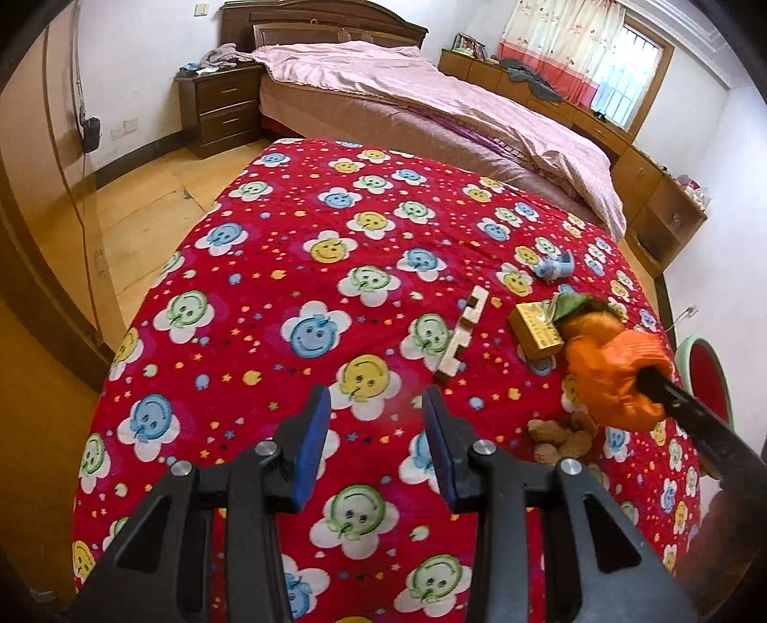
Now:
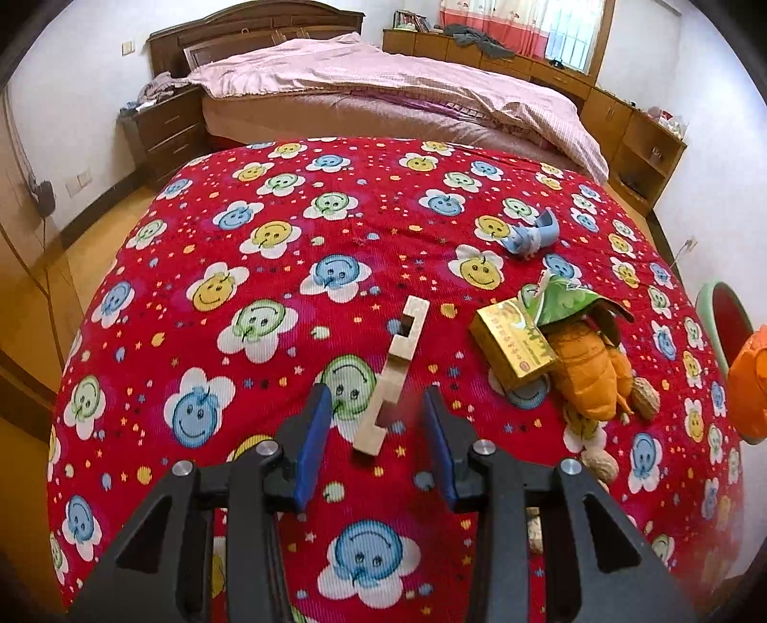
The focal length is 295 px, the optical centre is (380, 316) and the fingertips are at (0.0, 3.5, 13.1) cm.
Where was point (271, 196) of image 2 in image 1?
[366, 191]
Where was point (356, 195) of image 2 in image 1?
[433, 208]
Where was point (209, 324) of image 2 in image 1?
[329, 272]
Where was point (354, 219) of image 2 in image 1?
[432, 226]
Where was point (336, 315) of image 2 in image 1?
[425, 287]
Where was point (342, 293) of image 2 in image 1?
[427, 275]
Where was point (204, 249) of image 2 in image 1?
[315, 217]
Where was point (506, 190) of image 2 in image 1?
[539, 230]
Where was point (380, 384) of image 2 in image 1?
[456, 335]
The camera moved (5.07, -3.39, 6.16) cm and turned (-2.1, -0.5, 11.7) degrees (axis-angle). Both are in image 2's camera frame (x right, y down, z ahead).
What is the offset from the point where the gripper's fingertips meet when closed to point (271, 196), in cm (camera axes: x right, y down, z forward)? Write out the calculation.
In image 1: (366, 191)
Lens distortion: too large to triangulate
Estimated depth ≈ 21.3 cm
Right of the camera ≈ -8.8 cm
Down from the camera ≈ -9.8 cm
From the fingertips = (right, down, depth) − fingertips = (-8.8, -9.8, 21.3) − (0.0, 3.5, 13.1) = (-8.8, -13.3, 8.2) cm
Between the fingers? no
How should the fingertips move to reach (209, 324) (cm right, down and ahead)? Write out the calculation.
In image 1: (329, 272)
Lens distortion: too large to triangulate
Estimated depth ≈ 13.9 cm
Right of the camera ≈ -9.1 cm
Down from the camera ≈ 0.4 cm
From the fingertips = (right, down, depth) − fingertips = (-9.1, 0.4, 13.9) − (0.0, 3.5, 13.1) = (-9.1, -3.1, 0.8) cm
Between the fingers? no
